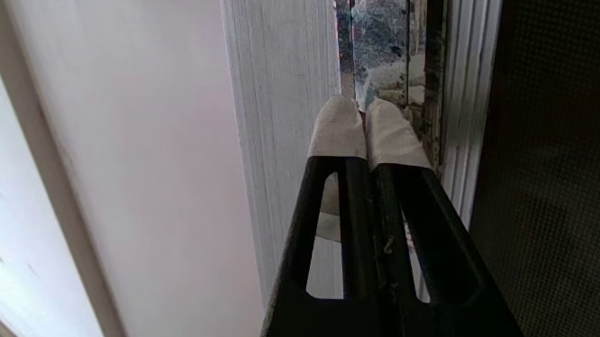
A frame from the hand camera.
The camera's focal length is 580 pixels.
[request] What is the direct line distance between the surface at (239, 321) and the surface at (219, 177)?
[reply] Roughly 23.9 centimetres
[request] Please tell me the depth of the surface at (89, 188) as seen from the camera.
[reply] Roughly 83.7 centimetres
[request] If I'm looking through this camera, how far away is the surface at (219, 177)?
[reply] Roughly 58.9 centimetres
[request] Give the depth of the surface at (139, 268) relative to the camera.
[reply] Roughly 88.1 centimetres
[request] From the viewpoint of this shot, is the surface at (20, 181) under 220 centimetres away?
[reply] Yes
[request] What depth would a depth sensor at the camera report for the surface at (239, 321)?
[reply] Roughly 74.4 centimetres
[request] How far does the surface at (48, 296) lie from the point of view of this shot?
[reply] Roughly 123.0 centimetres
[request] Depth estimate for the surface at (177, 109), please.
[reply] Roughly 57.0 centimetres
